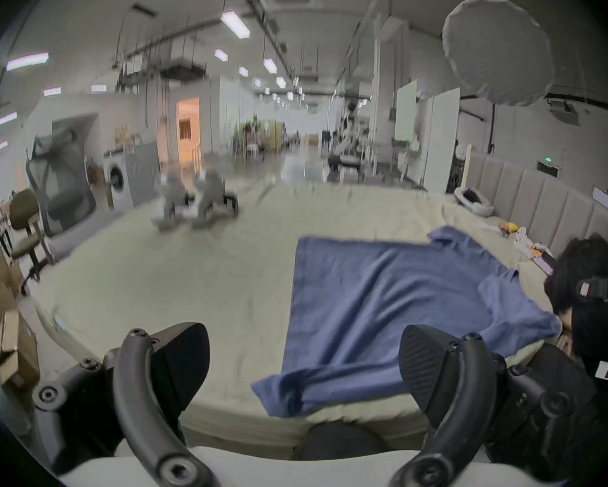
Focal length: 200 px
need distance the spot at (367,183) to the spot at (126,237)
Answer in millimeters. 3613 millimeters
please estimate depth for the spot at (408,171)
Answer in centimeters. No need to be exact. 403 centimeters
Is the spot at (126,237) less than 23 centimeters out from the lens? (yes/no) no
